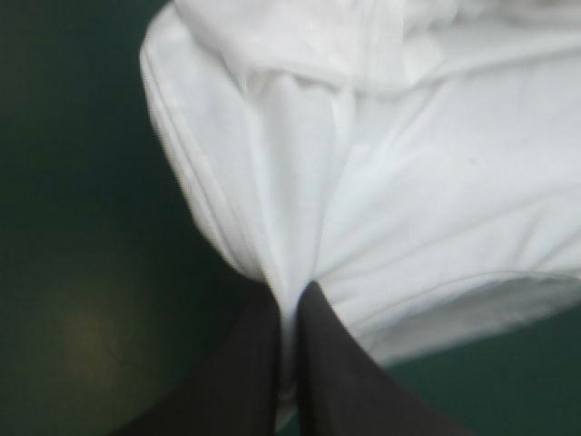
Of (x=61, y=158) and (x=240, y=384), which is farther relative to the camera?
(x=61, y=158)

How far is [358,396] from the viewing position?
0.223 ft

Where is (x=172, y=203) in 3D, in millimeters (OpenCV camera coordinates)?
(-69, 5, 273)

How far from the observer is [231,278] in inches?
10.80

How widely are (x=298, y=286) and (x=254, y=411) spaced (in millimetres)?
49

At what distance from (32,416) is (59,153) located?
0.16m

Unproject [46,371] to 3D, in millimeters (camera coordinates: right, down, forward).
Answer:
(-144, 105, 272)

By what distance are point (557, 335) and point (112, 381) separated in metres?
0.28

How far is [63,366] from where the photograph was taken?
0.27 meters

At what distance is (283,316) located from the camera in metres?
0.10

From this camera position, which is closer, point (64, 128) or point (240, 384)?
point (240, 384)

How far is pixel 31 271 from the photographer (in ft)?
0.89

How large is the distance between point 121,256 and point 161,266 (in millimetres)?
25

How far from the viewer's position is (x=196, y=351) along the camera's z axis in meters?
0.28

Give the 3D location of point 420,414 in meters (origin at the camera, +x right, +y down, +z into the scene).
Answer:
(0.019, 0.030, 0.063)

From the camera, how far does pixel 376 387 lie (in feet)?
0.23

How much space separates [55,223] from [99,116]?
0.227 feet

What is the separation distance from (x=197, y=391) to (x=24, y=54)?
26.5 centimetres

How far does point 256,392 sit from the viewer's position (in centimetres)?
6.9

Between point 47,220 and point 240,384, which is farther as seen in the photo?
point 47,220

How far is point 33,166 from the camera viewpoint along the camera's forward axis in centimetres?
26.9
